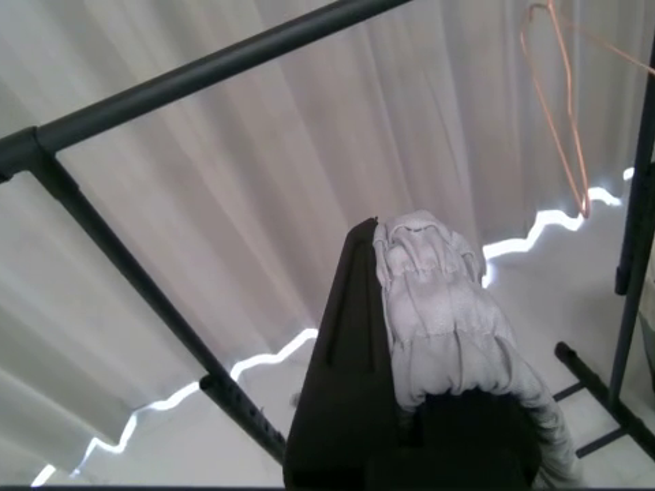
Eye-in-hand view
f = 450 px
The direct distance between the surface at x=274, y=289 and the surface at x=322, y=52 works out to 71.5 cm.
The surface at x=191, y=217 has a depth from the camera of 118.4 cm.
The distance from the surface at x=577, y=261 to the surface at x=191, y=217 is 125.1 cm.
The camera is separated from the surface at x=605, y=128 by 145.1 cm.
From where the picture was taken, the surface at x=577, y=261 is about 148.5 cm away.
